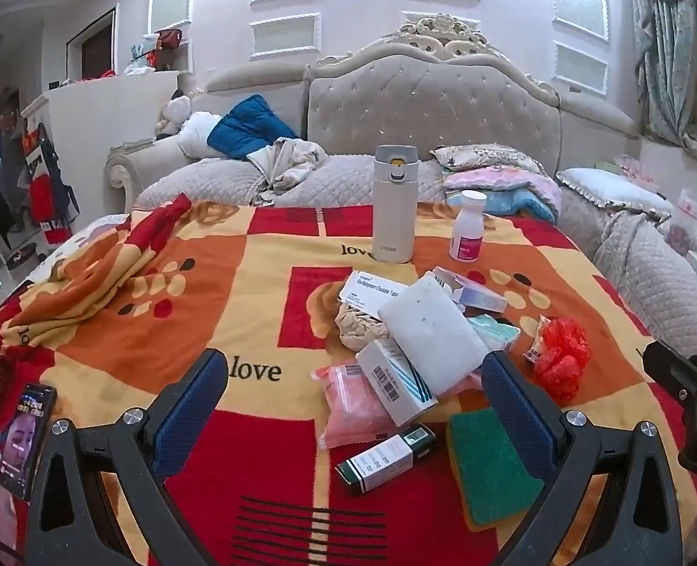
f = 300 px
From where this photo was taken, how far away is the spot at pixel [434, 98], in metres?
1.302 m
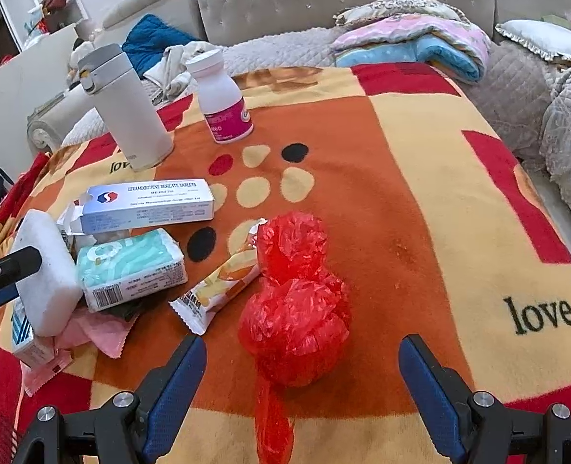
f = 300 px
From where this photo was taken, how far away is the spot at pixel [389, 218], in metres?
0.193 m
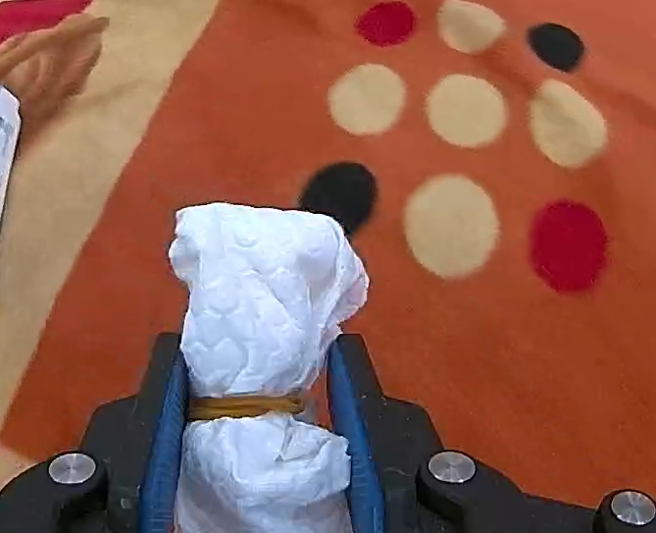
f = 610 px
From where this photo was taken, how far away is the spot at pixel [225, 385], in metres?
0.107 m
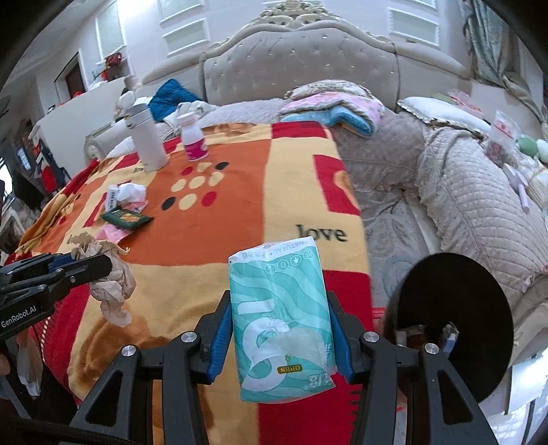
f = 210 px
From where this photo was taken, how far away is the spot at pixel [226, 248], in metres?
0.229 m
